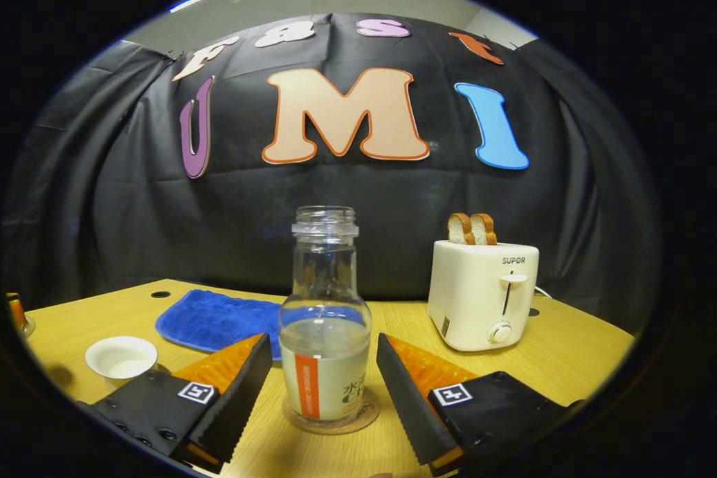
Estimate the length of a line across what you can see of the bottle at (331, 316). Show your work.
Real size ≈ 5.3 cm
Opposite edges: (279, 316), (371, 316)
Apparent size = 371 - 279 = 92 px
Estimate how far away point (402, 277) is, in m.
0.452
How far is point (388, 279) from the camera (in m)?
0.457
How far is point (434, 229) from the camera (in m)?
0.413
